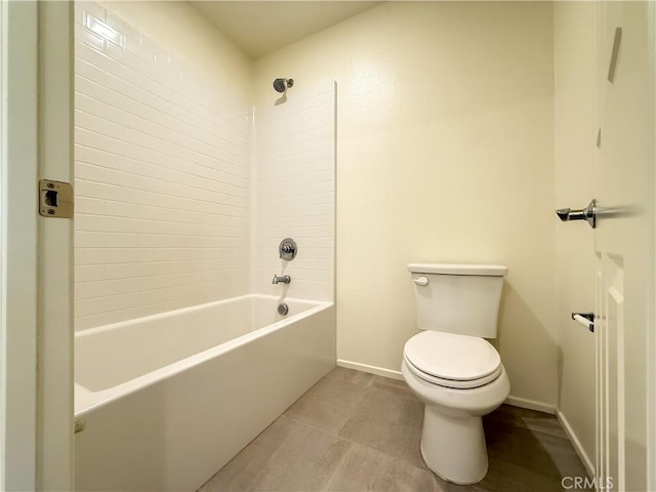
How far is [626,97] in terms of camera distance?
33cm

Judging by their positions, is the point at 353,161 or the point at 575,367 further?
the point at 353,161

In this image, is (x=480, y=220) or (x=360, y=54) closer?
(x=480, y=220)

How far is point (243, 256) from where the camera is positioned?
204 cm

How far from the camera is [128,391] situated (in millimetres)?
725

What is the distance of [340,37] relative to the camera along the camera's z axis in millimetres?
1769

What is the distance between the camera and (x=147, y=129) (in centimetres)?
142

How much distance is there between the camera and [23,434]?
368 millimetres

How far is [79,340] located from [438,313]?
171cm

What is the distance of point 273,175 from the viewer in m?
2.03

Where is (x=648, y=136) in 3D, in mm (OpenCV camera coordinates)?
(345, -118, 268)

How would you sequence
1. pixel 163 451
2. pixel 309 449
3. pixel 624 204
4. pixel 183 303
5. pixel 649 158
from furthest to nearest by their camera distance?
1. pixel 183 303
2. pixel 309 449
3. pixel 163 451
4. pixel 624 204
5. pixel 649 158

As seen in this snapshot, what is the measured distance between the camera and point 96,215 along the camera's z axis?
1.23 meters

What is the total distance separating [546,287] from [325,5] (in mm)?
2151

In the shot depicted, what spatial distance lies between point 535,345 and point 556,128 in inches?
43.3

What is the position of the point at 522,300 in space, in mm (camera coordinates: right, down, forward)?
(1025, 289, 1313)

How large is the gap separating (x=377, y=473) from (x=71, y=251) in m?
1.17

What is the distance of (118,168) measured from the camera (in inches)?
51.2

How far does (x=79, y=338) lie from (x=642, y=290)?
1739 mm

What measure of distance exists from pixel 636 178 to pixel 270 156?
6.72ft

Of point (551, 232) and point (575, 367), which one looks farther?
point (551, 232)

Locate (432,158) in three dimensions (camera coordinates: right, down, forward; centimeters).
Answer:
(63, -53, 151)

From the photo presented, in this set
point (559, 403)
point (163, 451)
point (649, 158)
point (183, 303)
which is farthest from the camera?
point (183, 303)
